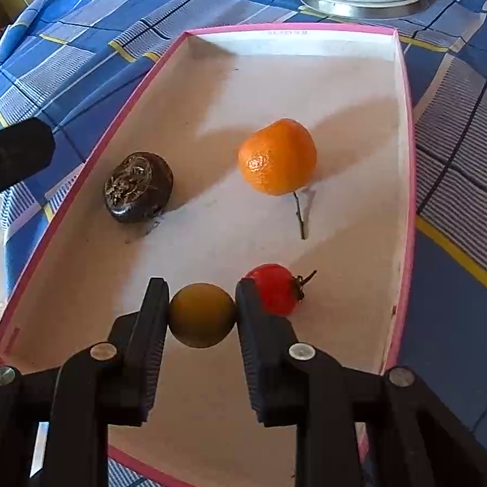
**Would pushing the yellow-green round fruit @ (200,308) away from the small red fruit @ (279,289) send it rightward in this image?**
no

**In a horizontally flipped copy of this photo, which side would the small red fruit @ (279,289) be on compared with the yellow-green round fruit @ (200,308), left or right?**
left

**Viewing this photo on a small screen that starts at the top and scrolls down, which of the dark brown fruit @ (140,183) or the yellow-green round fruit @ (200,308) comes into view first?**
the dark brown fruit

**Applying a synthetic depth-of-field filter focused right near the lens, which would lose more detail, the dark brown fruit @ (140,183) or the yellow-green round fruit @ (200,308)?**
the dark brown fruit

